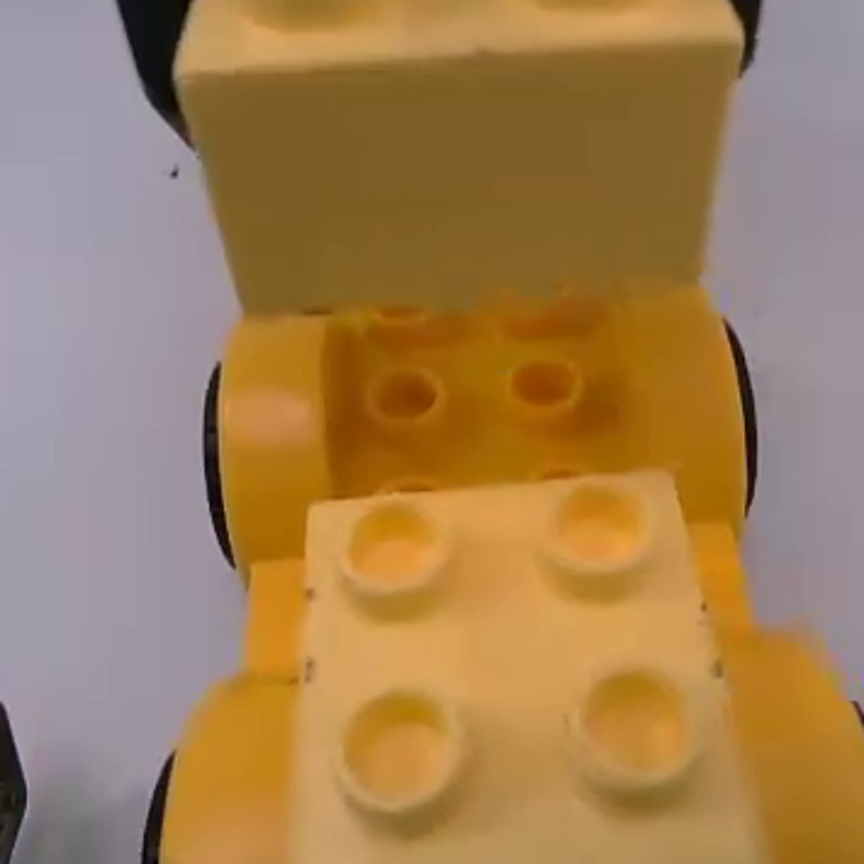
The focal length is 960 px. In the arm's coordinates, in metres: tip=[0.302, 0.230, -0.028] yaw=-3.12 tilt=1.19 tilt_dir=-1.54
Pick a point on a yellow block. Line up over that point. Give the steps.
Yellow block: at (539, 831)
Spot straight below the gripper: (486, 750)
Offset right in the image ≈ 0.005 m
Offset up in the image ≈ -0.015 m
Image right, in the arm's axes = (cos(yaw), sin(yaw)) = (cos(-3.12), sin(-3.12)) = (-1.000, -0.022)
Image up, in the arm's axes = (-sin(yaw), cos(yaw)) = (0.022, -1.000)
Move = offset right × image right + offset up × image up = 0.005 × (-1.000, -0.022) + (-0.015) × (0.022, -1.000) = (-0.005, 0.015) m
New position = tip + move = (0.302, 0.230) + (-0.005, 0.015) = (0.297, 0.245) m
Distance to move = √((-0.005)² + 0.015²) = 0.016 m
Lined up to begin with (within 0.02 m)? 0.016 < 0.02, so yes
